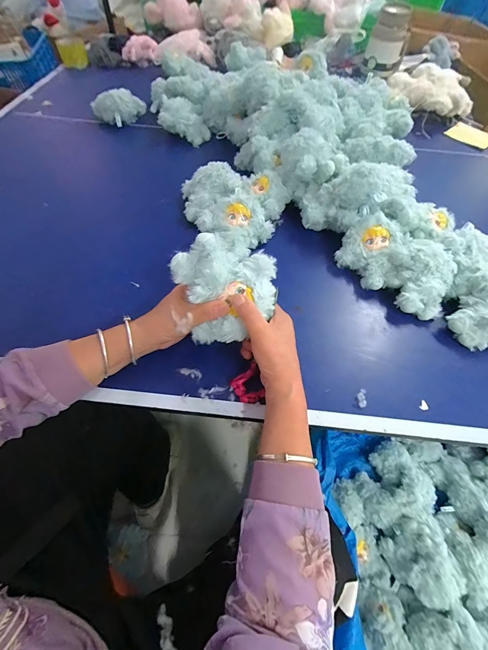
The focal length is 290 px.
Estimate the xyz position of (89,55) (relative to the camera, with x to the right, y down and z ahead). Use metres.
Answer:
(-0.485, -0.850, 0.904)

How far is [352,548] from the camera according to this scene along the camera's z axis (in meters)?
0.654

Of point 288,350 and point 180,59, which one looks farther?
point 180,59

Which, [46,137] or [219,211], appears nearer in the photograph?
[219,211]

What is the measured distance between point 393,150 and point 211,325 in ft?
1.956

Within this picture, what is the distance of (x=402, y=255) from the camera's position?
0.458m

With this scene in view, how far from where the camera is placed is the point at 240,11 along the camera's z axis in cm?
107.2

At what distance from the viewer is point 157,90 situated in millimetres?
782

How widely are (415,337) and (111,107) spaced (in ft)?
2.957

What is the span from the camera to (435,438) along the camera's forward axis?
36.9 centimetres

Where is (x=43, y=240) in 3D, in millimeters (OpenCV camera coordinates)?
(-420, -178, 601)

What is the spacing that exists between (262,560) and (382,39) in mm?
1201

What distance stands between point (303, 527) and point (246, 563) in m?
0.067

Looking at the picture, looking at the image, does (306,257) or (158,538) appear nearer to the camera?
(306,257)

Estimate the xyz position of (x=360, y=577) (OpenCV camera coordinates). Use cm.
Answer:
(27.4, 59.4, 67.5)

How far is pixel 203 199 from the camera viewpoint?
556mm

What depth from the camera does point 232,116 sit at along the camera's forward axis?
28.07 inches

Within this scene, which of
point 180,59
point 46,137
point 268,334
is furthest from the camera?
point 180,59

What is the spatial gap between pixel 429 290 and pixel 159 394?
0.429 metres

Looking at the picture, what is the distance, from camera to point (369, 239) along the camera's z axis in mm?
488

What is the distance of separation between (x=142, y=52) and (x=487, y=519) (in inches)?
67.32

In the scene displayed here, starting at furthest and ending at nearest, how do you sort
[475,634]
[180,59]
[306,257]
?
[180,59]
[475,634]
[306,257]

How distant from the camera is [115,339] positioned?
36.5 centimetres
